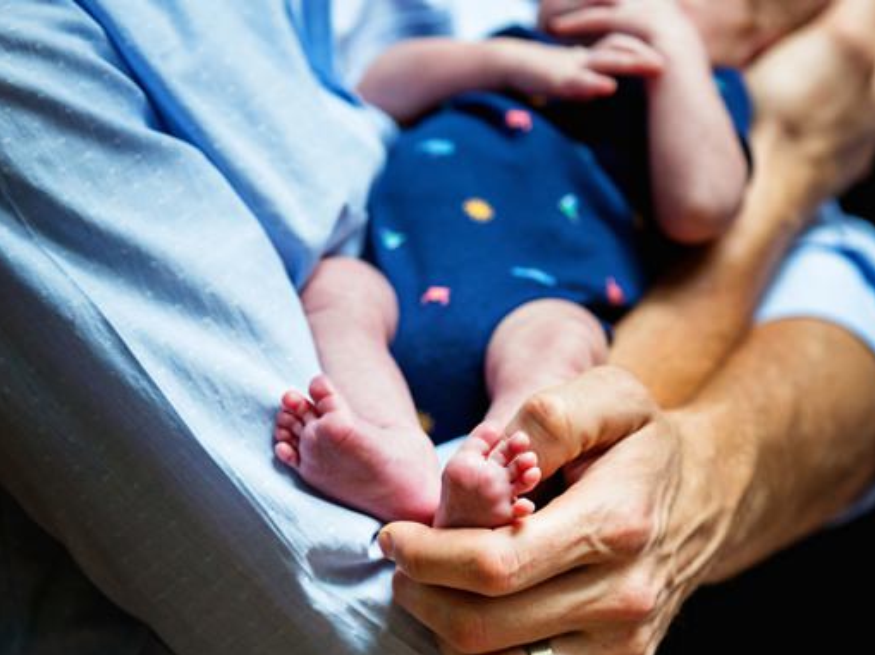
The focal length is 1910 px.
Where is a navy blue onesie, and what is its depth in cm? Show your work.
Position in the image: (514, 227)
Edge pixels: (394, 348), (721, 69)
Size in pixels = sqrt((721 - 394)**2 + (348 - 69)**2) = 430 px
Actual size ~ 17.5 cm
Distance = focal length * actual size / size in pixels = 1910 * 17.5 / 430 = 77.7 cm
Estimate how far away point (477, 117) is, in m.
0.813
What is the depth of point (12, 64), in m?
0.629
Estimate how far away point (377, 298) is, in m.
0.740
